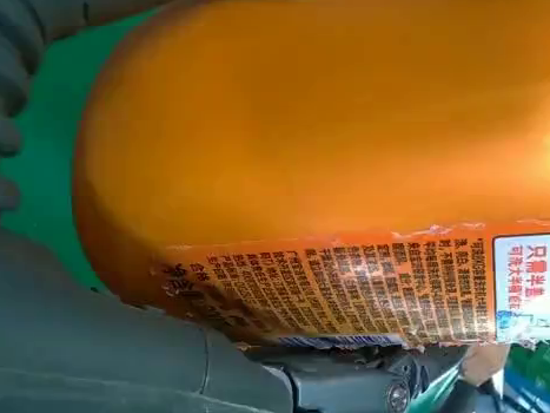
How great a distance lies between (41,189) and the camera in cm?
25.4

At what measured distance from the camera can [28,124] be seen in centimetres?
23.8

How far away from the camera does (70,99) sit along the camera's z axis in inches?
9.62

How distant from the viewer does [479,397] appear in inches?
32.25

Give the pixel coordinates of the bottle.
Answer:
[454,128]
